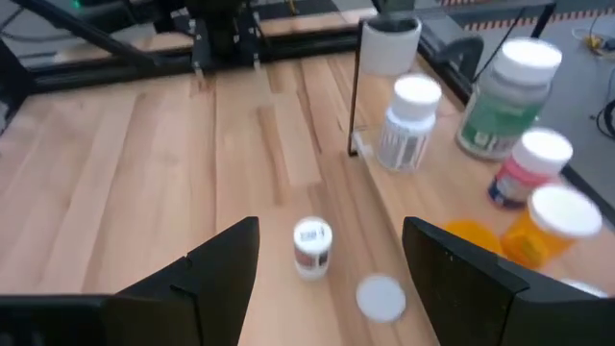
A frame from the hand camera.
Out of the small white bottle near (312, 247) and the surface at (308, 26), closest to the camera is the small white bottle near (312, 247).
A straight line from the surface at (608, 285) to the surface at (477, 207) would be 11 cm long.
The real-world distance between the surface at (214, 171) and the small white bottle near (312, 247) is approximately 21 cm.
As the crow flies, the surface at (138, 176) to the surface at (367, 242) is 31 cm.
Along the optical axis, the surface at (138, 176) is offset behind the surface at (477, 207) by 11 cm.
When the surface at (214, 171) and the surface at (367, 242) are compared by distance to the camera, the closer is the surface at (367, 242).
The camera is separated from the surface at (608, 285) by 25 cm.
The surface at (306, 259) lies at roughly 27 cm from the camera.
